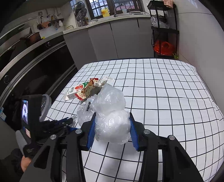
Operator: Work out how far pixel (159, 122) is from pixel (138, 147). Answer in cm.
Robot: I get 16.6 cm.
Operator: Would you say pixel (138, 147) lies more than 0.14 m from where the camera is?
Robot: no
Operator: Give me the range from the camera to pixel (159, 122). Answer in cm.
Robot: 19.2 cm from the camera.
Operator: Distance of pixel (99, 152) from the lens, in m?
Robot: Maybe 0.171 m.
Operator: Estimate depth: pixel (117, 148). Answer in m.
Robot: Its depth is about 0.172 m.
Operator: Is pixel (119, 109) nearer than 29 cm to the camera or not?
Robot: yes
